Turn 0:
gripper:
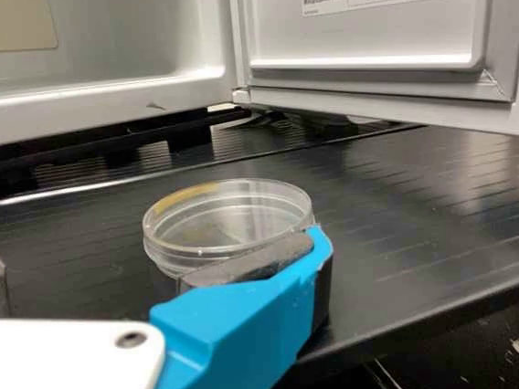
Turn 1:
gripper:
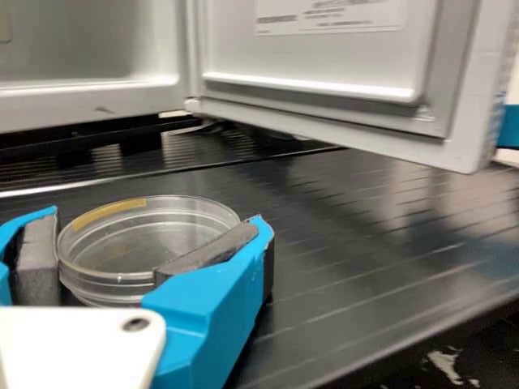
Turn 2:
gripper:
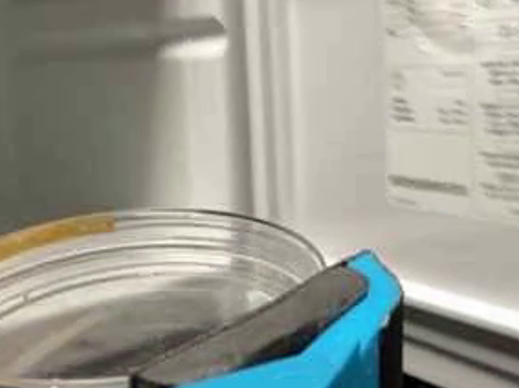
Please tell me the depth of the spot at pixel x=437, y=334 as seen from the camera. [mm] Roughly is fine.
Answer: Around 382 millimeters.
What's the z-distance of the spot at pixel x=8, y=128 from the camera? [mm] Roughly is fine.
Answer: Approximately 707 millimeters.
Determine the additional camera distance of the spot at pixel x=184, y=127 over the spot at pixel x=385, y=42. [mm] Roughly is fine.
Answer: By about 153 millimeters.
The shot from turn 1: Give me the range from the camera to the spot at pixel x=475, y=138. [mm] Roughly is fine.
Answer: About 222 millimeters from the camera.
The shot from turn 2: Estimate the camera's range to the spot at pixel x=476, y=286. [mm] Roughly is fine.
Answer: It's 358 millimeters away.
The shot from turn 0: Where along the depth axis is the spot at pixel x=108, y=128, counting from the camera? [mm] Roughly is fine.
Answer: Roughly 422 millimeters from the viewpoint.
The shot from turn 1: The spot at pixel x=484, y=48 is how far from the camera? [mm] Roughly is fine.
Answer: Depth: 207 millimeters.
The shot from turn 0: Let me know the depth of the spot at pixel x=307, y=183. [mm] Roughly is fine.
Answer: Around 324 millimeters.
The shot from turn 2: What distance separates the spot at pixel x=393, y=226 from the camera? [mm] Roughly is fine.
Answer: It's about 404 millimeters away.
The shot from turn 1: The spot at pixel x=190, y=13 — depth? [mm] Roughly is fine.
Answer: That's 427 millimeters.
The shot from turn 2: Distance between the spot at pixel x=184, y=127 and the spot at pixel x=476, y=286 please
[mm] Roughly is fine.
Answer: I get 247 millimeters.
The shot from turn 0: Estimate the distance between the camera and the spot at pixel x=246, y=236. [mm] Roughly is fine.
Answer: 231 millimeters from the camera.
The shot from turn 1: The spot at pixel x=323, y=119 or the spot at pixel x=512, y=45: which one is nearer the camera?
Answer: The spot at pixel x=512, y=45, I think.
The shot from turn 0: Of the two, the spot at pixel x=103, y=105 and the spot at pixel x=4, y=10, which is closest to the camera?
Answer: Should be the spot at pixel x=103, y=105.
